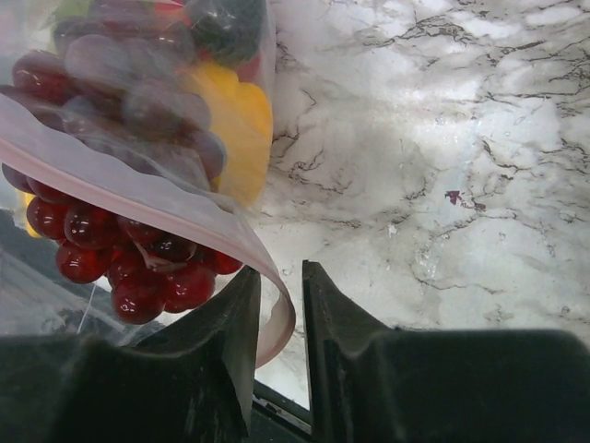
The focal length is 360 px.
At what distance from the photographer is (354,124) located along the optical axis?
0.256 m

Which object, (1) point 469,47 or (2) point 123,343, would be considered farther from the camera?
(2) point 123,343

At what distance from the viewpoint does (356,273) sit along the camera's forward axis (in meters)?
0.272

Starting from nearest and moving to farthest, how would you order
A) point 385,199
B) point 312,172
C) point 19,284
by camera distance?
point 385,199 < point 312,172 < point 19,284

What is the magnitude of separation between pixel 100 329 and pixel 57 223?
37.1cm

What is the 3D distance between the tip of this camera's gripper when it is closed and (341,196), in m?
0.132

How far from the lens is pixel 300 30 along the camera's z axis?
265 mm

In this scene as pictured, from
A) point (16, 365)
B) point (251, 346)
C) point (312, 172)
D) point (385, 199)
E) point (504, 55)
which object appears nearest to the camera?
point (16, 365)

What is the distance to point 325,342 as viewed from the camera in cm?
7.1

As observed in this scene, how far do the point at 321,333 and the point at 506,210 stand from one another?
0.188 meters

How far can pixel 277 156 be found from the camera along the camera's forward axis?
0.948 feet

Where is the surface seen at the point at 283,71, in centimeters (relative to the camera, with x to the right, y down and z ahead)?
(-1.1, -11.7, 27.6)

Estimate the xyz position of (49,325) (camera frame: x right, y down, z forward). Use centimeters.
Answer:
(-35.0, 14.2, 50.3)

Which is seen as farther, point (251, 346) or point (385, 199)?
point (385, 199)

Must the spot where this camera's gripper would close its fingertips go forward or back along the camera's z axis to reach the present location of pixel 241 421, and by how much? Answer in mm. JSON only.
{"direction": "back", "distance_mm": 45}

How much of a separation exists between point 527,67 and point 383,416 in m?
0.235

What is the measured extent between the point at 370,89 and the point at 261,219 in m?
0.132

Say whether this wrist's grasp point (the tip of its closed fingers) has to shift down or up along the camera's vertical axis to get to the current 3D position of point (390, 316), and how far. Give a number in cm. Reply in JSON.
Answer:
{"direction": "down", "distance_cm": 4.8}

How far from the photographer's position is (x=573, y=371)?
0.031m

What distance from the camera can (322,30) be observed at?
10.14 inches

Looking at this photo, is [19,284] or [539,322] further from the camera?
[19,284]

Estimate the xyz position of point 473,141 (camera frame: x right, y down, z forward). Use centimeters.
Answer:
(10.9, -5.1, 22.2)

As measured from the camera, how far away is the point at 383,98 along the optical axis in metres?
0.244

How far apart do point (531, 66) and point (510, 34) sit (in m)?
0.023

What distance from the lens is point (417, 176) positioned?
0.792ft

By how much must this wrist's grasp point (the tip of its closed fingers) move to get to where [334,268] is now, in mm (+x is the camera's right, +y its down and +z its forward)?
(34, 14, 131)

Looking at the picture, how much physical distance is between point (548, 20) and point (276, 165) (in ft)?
0.635
